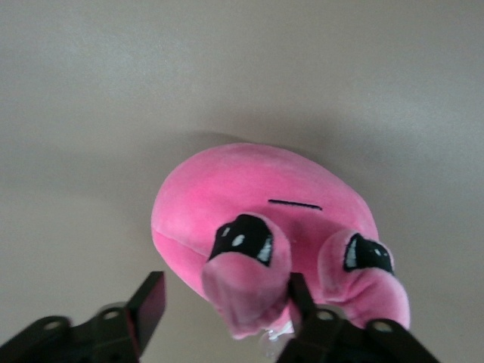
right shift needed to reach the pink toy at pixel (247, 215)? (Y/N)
Y.
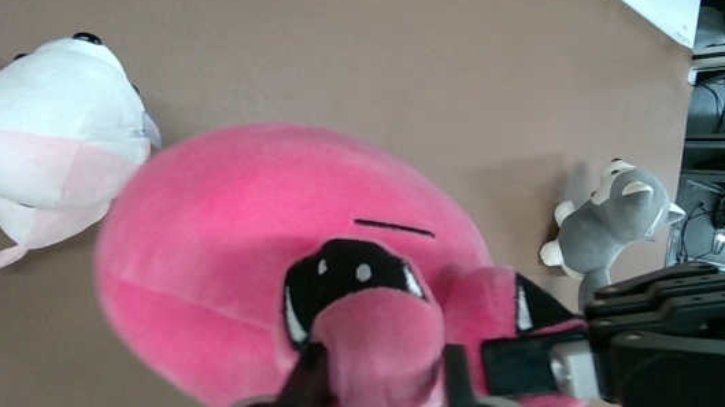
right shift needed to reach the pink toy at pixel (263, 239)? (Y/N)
N.
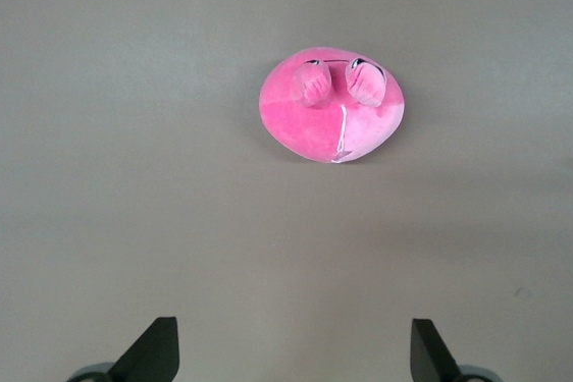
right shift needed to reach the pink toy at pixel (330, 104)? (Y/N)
Y.
